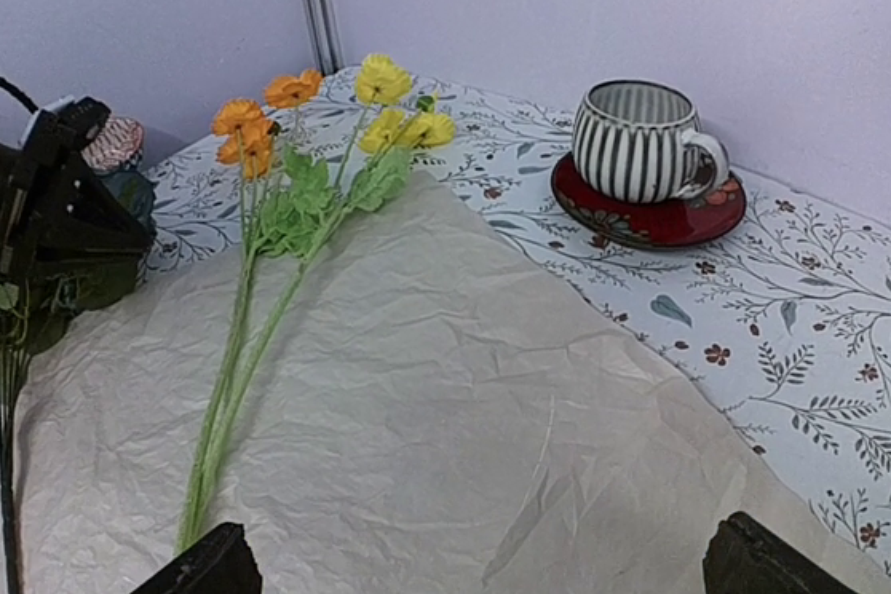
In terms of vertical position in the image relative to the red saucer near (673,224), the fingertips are further down.
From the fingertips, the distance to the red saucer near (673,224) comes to 34.2 cm.
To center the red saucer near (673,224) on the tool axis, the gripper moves 14.8 cm right and 4.2 cm down.
